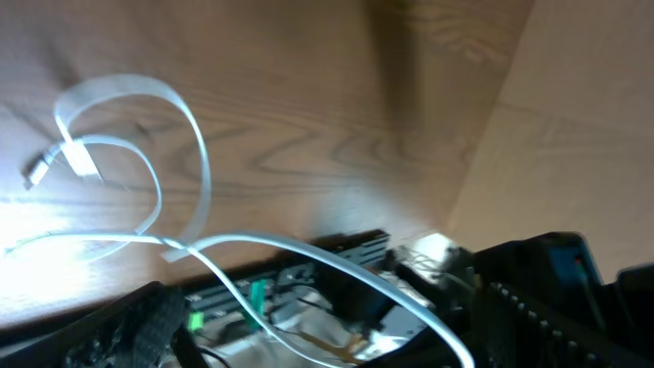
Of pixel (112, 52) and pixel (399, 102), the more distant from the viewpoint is pixel (399, 102).
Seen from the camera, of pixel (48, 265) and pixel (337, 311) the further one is pixel (337, 311).
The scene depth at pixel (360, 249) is 64 cm.
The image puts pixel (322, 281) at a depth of 55 cm.
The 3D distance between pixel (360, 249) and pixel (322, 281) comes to 12 cm.
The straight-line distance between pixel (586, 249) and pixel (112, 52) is 34 cm.
